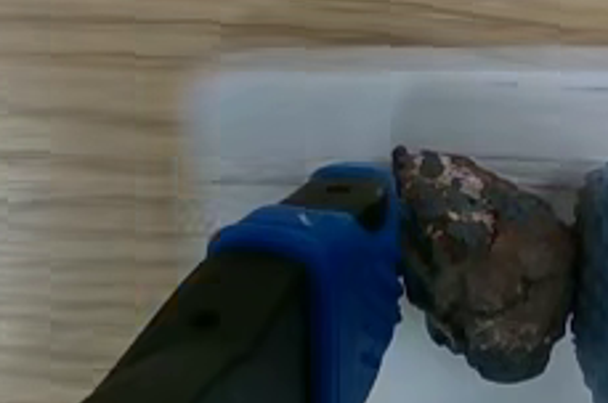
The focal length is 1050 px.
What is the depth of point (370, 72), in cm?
11.9
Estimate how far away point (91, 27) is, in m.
0.129
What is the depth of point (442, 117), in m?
0.118
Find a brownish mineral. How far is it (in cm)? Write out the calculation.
Location: (487, 250)
Opposite edges: (406, 269), (575, 254)
Apparent size = sqrt((575 - 406)**2 + (269 - 254)**2) = 170 px
Real size ~ 2.1 cm
Distance = focal length * real size / apparent size = 1050 * 2.1 / 170 = 13.0 cm
